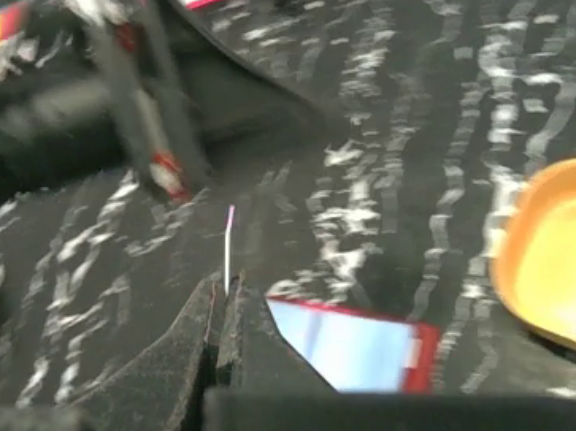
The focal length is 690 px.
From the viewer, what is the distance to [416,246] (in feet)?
1.519

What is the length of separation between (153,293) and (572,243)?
309mm

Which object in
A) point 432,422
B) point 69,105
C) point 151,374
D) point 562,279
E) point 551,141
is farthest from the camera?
point 551,141

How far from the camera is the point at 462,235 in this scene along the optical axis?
0.452m

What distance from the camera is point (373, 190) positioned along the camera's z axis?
1.612 feet

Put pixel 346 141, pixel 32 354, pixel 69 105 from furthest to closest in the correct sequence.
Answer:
1. pixel 32 354
2. pixel 346 141
3. pixel 69 105

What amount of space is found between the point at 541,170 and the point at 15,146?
31.8 centimetres

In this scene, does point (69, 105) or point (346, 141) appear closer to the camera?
point (69, 105)

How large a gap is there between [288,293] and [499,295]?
15.6cm

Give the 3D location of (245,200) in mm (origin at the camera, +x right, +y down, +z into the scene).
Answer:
(-34, -12, 537)

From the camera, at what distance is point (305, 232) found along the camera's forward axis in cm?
50.4

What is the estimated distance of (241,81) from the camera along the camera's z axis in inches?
11.61

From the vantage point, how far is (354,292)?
18.54 inches

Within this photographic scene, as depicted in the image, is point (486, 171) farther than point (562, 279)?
Yes

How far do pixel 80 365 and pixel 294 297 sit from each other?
0.194 meters

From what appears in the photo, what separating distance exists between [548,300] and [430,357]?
0.078m

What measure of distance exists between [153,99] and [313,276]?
0.240 meters

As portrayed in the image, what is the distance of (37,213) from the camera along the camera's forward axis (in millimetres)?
633

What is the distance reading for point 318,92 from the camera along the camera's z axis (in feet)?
1.778

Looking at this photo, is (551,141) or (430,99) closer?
(551,141)

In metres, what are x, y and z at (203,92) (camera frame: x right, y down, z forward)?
(-0.036, -0.052, 0.290)

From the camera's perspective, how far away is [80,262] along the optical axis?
59.0 cm

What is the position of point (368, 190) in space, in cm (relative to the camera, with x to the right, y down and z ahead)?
(5.7, -1.8, 49.3)
